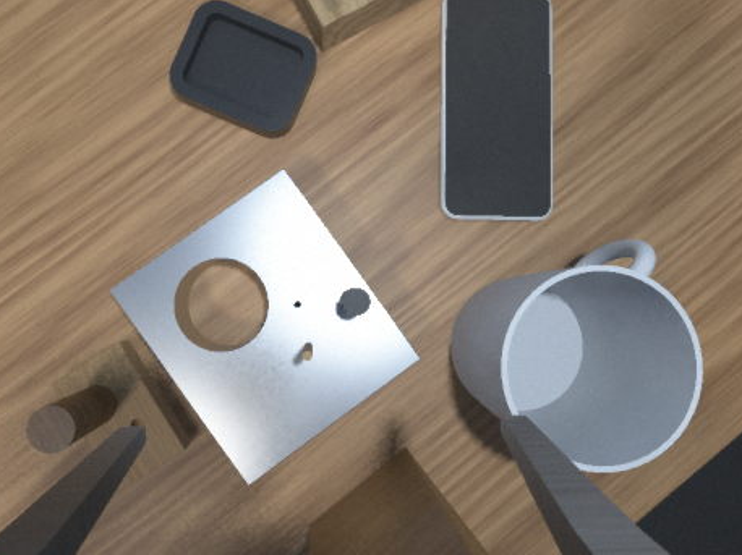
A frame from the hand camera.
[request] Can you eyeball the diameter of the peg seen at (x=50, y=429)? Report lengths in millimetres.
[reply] 23
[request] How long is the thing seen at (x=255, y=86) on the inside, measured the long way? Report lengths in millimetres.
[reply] 64
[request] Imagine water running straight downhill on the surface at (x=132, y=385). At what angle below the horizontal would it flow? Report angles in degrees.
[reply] 1
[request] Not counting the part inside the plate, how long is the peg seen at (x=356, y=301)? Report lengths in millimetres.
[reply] 35
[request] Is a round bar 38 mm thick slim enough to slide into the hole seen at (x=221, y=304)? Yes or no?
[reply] Yes.
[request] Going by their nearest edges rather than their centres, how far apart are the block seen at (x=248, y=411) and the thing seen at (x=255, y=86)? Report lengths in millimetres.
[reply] 28
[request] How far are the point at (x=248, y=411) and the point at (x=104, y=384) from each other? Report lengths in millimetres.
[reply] 89
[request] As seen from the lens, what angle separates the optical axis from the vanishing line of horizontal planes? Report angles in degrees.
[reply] 84
